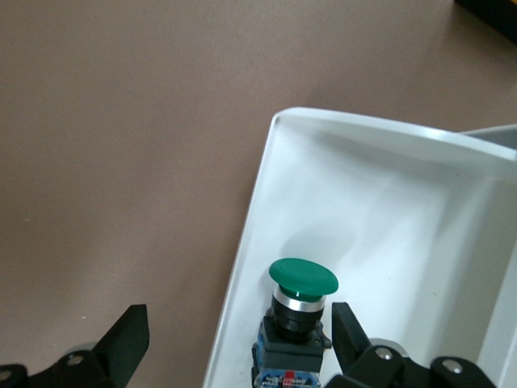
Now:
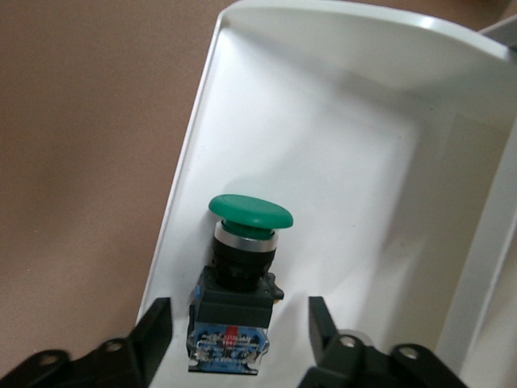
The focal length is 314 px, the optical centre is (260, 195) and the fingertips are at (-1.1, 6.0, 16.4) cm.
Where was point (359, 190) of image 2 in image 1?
[393, 248]
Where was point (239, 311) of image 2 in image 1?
[295, 359]
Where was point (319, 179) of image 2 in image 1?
[358, 241]
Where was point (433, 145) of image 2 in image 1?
[460, 207]
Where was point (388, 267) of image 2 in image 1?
[422, 313]
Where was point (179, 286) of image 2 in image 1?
[243, 332]
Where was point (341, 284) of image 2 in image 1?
[380, 329]
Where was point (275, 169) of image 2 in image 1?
[320, 234]
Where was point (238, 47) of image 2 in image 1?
[289, 137]
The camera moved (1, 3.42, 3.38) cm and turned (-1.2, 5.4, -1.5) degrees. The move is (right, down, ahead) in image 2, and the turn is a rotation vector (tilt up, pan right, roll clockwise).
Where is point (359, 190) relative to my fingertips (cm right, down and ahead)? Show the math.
Match in image 1: (393, 248)
Lens distortion: small
Without the rotation = (393, 248) rotated by (1.2, -5.4, 1.5) degrees = (358, 243)
Shift in y = 243 − 190 = 53 px
Pixels from centre = 243 − 195 = 48 px
Depth = (focal length × move down − pixels from centre × move ahead) ÷ shift = (314 × 3.42 − 48 × 3.38) ÷ 53 = (1073.88 − 162.24) ÷ 53 = 911.64 ÷ 53 = 17.2 cm
Right of the camera = (x − centre x) × depth ÷ focal length = (359 − 260) × 17.2 ÷ 314 = 5.4 cm
Down from the camera = (y − centre y) × depth ÷ focal length = (190 − 195) × 17.2 ÷ 314 = -0.3 cm
From the fingertips = (right, down, depth) − fingertips = (5.4, -0.3, 17.2) − (-1.1, 6.0, 16.4) = (6.5, -6.3, 0.8) cm
Is that point where the fingertips would close? no
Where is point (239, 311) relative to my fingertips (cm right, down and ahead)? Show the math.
Match in image 1: (295, 359)
Lens distortion: small
Without the rotation = (295, 359) rotated by (1.2, -5.4, 1.5) degrees = (261, 350)
Shift in y = 350 − 311 = 39 px
Pixels from centre = 350 − 195 = 155 px
Depth = (focal length × move down − pixels from centre × move ahead) ÷ shift = (314 × 3.42 − 155 × 3.38) ÷ 39 = (1073.88 − 523.9) ÷ 39 = 549.98 ÷ 39 = 14.1 cm
Right of the camera = (x − centre x) × depth ÷ focal length = (239 − 260) × 14.1 ÷ 314 = -0.9 cm
Down from the camera = (y − centre y) × depth ÷ focal length = (311 − 195) × 14.1 ÷ 314 = 5.2 cm
From the fingertips = (right, down, depth) − fingertips = (-0.9, 5.2, 14.1) − (-1.1, 6.0, 16.4) = (0.2, -0.8, -2.3) cm
Is that point where the fingertips would close? maybe
